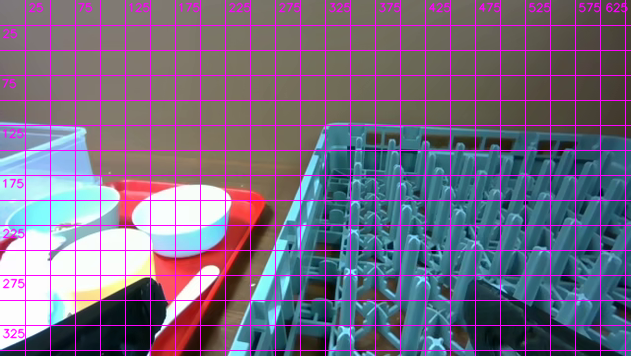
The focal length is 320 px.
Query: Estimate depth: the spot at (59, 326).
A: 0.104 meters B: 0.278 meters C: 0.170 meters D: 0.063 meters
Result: D
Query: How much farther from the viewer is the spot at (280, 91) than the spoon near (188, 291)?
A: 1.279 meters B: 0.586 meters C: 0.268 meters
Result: C
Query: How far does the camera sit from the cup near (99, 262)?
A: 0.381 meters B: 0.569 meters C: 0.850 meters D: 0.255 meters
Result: D
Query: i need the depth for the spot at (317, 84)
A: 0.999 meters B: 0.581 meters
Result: B
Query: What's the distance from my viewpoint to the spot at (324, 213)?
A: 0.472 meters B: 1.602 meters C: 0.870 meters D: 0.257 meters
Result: A
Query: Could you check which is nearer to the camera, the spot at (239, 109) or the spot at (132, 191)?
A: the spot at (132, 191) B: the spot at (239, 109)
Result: A
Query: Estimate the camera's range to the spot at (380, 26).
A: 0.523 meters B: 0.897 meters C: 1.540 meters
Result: A
